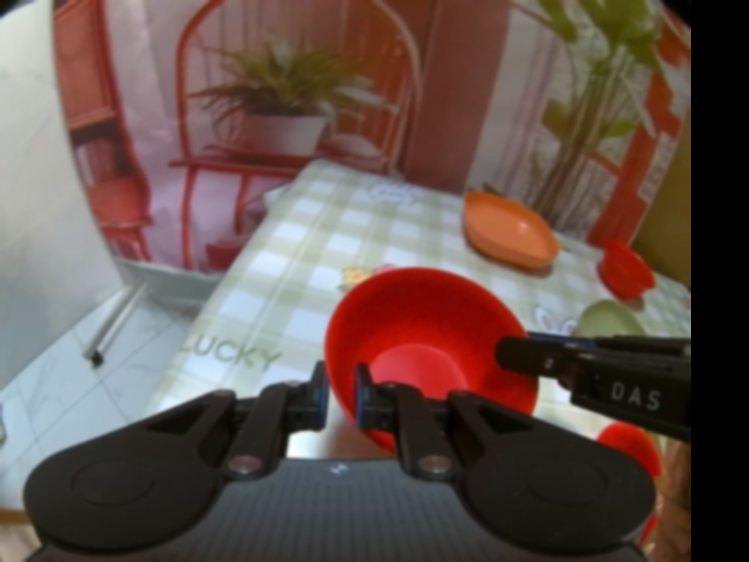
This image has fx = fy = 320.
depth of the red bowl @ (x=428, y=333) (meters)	0.209
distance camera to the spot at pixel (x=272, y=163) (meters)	0.578
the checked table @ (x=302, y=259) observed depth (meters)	0.355
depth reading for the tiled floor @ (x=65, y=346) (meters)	0.785
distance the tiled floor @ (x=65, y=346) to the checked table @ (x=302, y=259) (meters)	1.006
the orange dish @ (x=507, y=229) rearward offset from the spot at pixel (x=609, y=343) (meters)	0.312
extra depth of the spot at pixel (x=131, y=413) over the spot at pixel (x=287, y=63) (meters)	0.290
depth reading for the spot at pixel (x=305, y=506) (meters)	0.048
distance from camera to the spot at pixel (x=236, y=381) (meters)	0.248
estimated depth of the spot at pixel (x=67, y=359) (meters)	0.758
